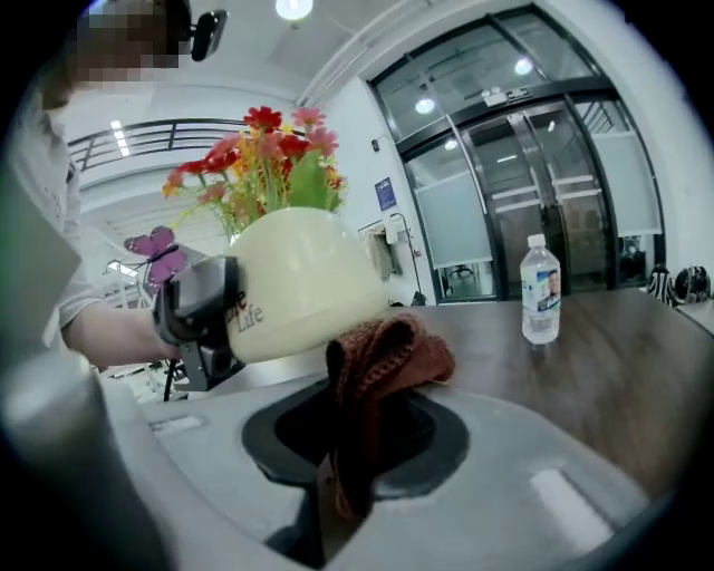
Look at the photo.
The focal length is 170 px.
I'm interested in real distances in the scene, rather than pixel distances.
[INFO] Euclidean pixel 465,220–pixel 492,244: 0.50 m.
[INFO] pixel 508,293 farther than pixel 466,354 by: 1.58 m.
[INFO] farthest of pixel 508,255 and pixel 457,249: Pixel 457,249.
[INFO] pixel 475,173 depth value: 1.70 m.
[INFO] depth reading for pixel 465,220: 2.03 m.
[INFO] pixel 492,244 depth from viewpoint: 1.82 m.
